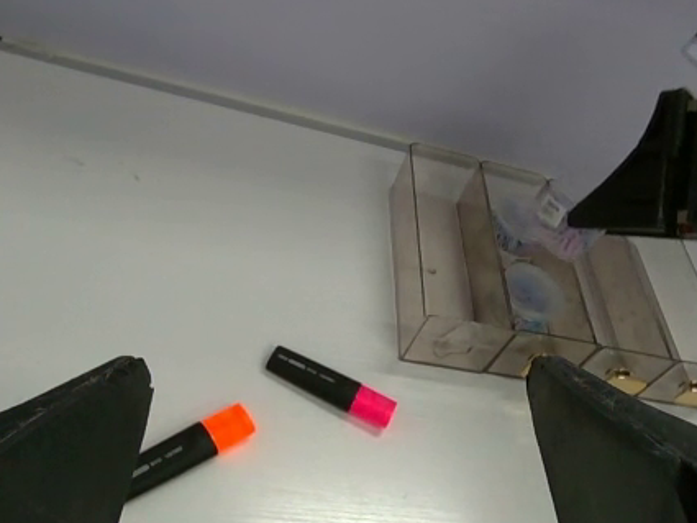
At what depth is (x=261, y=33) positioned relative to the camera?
671 mm

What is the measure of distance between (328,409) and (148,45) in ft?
1.423

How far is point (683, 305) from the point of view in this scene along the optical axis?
26.80 inches

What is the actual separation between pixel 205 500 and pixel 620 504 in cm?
37.0

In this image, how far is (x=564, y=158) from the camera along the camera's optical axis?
781 mm

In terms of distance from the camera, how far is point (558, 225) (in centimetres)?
54.7

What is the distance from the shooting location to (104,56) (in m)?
0.691

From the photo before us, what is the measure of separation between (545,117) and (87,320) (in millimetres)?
536

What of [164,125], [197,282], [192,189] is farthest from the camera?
[164,125]

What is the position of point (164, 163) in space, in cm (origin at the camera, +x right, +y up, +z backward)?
(-17.2, 9.2, -61.1)

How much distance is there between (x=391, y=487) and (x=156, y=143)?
15.31 inches

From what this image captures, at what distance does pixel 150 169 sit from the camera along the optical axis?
600mm

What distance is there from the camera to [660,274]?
718 mm

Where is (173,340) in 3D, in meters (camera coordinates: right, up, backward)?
(-0.134, -0.061, -0.491)

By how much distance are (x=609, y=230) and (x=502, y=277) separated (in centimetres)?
11.3

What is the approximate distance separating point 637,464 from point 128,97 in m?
0.654

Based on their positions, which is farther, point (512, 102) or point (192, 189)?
point (512, 102)

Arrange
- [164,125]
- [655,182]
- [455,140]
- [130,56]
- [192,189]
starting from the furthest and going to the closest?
[455,140] → [130,56] → [164,125] → [192,189] → [655,182]

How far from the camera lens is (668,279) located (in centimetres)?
71.1

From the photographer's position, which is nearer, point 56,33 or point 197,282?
point 197,282

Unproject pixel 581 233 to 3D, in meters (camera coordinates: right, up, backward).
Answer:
(0.197, 0.023, -0.538)

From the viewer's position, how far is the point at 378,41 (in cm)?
67.7

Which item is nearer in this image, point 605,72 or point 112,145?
point 112,145
